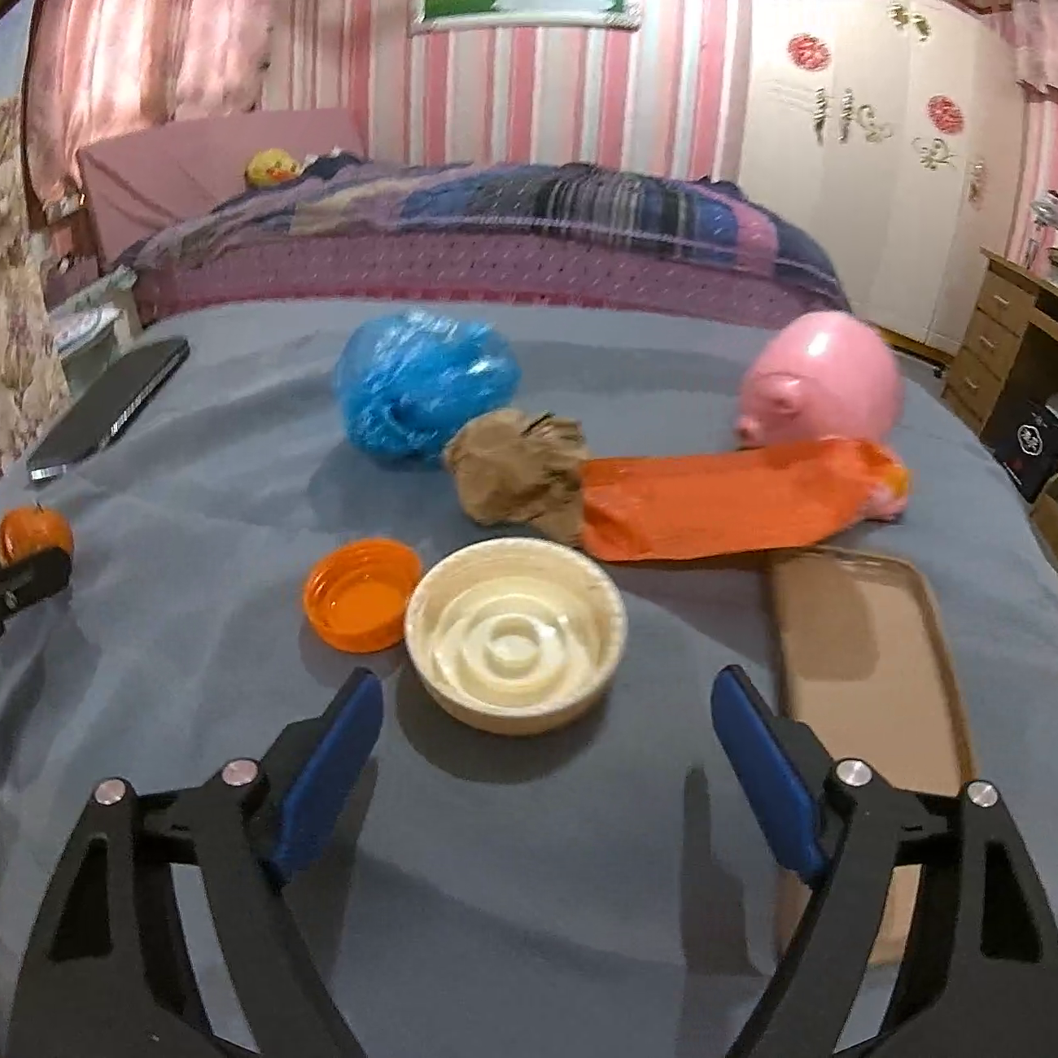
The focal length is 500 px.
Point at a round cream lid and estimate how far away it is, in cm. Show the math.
Location: (515, 644)
Edges: (407, 609), (619, 662)
Size in pixels = sqrt((619 - 407)^2 + (662 - 609)^2) = 219 px
True size: about 6.0 cm
Distance from the camera = focal length * true size / size in pixels = 500 * 6.0 / 219 = 13.7 cm
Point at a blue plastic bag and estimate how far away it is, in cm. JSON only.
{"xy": [426, 387], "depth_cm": 18.2}
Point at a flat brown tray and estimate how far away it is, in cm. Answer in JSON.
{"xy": [869, 652], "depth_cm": 14.5}
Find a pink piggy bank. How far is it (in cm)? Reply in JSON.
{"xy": [828, 383], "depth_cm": 17.7}
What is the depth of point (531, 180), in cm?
99.5
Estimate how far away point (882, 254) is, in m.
1.728
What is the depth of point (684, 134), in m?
2.035
